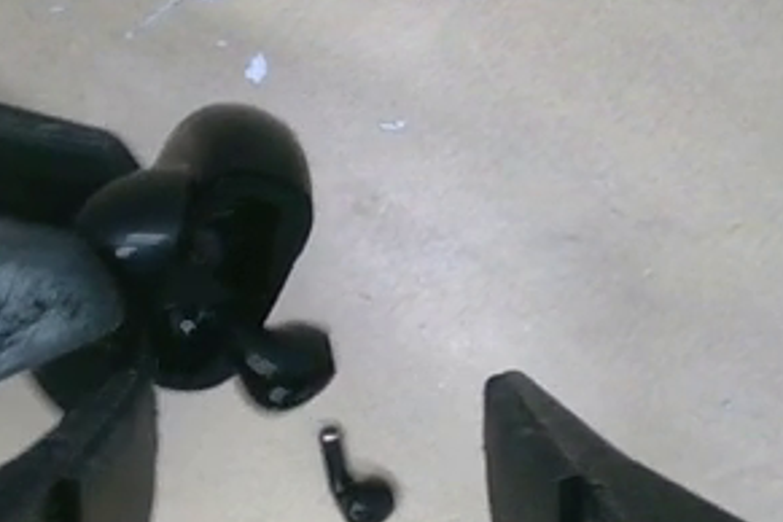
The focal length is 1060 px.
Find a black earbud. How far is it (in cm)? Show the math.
Position in the image: (367, 501)
Endpoints: (321, 450), (384, 520)
Span in pixels = sqrt((384 - 321)^2 + (520 - 450)^2) = 94 px
Physical span: about 2.8 cm
Depth = focal length * physical span / span in pixels = 1060 * 2.8 / 94 = 31.6 cm
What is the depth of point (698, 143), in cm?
25.5
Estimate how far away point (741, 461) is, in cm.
29.0
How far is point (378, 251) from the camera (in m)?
0.28
